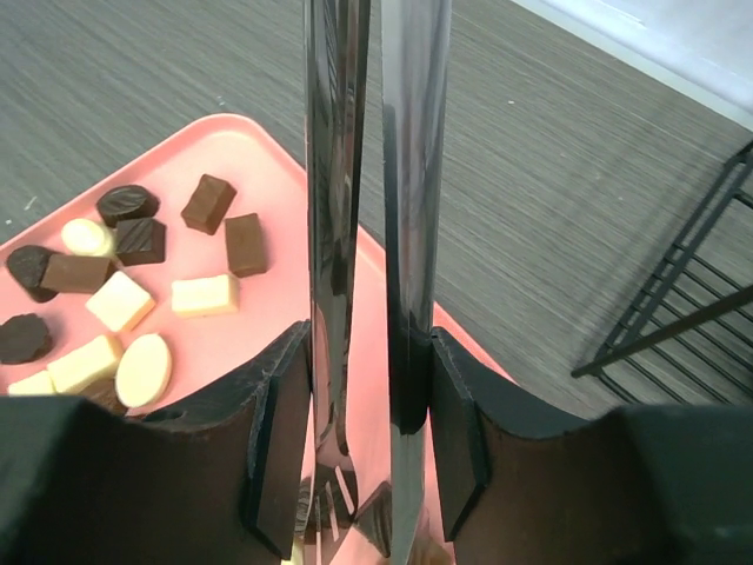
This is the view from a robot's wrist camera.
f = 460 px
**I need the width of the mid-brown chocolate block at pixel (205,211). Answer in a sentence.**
The real-world width of the mid-brown chocolate block at pixel (205,211) is close to 22 mm.

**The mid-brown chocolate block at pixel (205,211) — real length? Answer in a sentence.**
The longest side of the mid-brown chocolate block at pixel (205,211) is approximately 35 mm.

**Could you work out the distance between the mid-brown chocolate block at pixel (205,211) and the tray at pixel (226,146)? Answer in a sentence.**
The real-world distance between the mid-brown chocolate block at pixel (205,211) and the tray at pixel (226,146) is approximately 59 mm.

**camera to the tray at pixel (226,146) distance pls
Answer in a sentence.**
Seen from the camera, the tray at pixel (226,146) lies at a depth of 317 mm.

